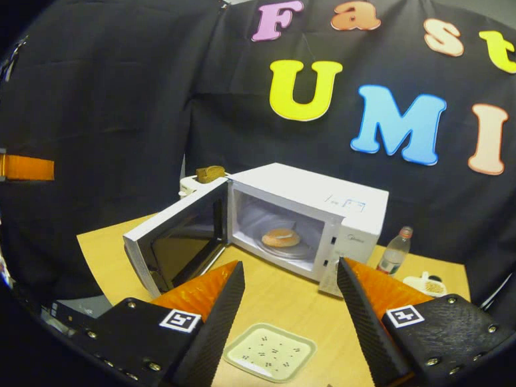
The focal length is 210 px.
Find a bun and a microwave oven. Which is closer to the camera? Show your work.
Bun: pixel (281, 237), depth ≈ 56.2 cm
Microwave oven: pixel (319, 213), depth ≈ 44.0 cm
Comparison: 44.0 < 56.2
Closer to the camera: microwave oven
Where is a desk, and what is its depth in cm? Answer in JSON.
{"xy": [285, 296], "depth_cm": 44.0}
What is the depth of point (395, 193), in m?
0.740
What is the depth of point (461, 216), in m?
0.601
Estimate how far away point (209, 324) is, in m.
0.067
